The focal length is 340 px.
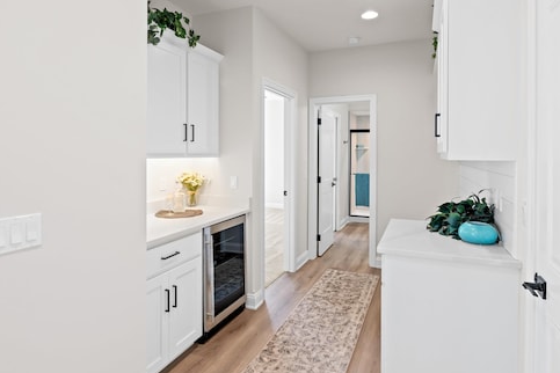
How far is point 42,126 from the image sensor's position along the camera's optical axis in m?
1.21

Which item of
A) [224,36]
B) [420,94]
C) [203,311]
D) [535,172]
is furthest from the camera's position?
[420,94]

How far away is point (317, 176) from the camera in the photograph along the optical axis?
14.7 feet

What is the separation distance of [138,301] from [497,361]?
169cm

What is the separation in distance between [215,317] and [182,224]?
77cm

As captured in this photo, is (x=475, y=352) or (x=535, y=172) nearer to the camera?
(x=535, y=172)

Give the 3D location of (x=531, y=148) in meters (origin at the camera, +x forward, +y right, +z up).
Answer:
(1.27, 0.99, 0.15)

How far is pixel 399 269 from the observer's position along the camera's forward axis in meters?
1.76

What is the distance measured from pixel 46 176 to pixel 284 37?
291cm

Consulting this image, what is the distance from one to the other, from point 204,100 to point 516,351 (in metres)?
2.62

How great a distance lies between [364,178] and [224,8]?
16.0ft

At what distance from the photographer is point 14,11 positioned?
1107 millimetres

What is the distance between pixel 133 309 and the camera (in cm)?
162

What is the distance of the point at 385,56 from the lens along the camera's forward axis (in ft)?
12.7

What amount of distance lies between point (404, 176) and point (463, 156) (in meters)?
2.42

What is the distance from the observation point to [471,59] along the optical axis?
4.95 ft

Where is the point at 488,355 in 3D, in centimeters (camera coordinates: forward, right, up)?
(159, 98, -78)

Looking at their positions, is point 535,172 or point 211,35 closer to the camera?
point 535,172

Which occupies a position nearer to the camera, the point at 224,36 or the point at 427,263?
the point at 427,263

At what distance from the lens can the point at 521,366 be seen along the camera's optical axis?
1.50 metres

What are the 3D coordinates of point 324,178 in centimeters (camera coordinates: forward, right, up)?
(478, 64, 12)

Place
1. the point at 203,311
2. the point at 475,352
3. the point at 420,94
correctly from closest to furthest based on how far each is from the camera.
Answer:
the point at 475,352, the point at 203,311, the point at 420,94

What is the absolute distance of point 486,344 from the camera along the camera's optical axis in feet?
5.21
